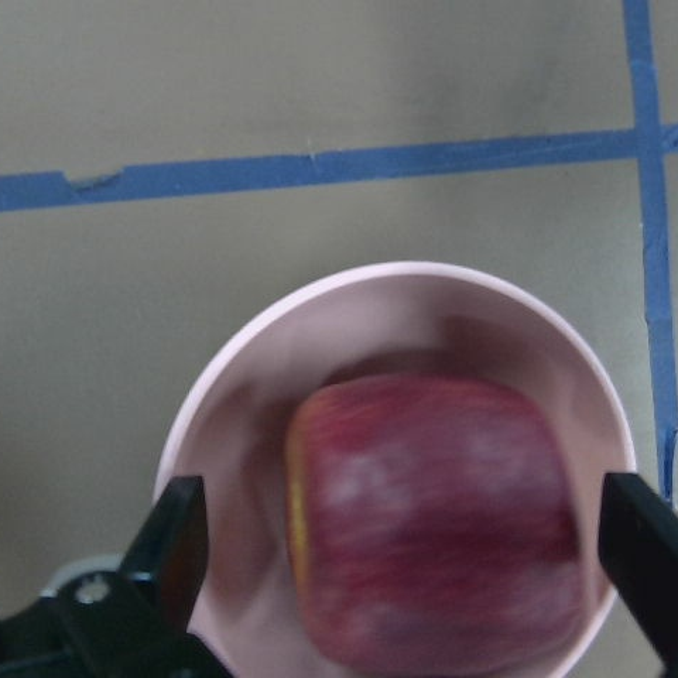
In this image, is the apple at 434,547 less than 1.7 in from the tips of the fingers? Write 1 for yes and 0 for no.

1

